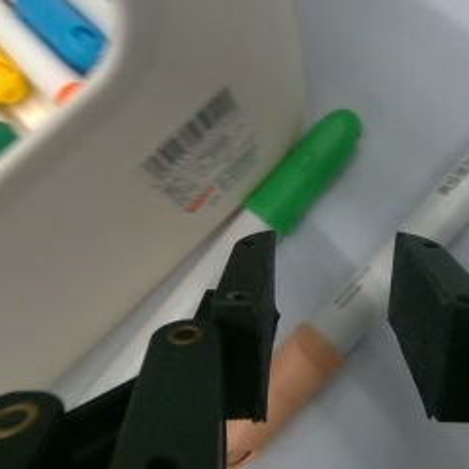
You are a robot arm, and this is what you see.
Suppose the robot is aiming for the peach-capped marker @ (454, 192) but is positioned above the green-capped marker @ (303, 170) by mistake. To fix this, should it move left or right? Answer in JSON. Answer: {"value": "right"}
Looking at this photo, which side of the peach-capped marker @ (454, 192) holds the green-capped marker @ (303, 170), right or left? Answer in JSON. Answer: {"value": "left"}
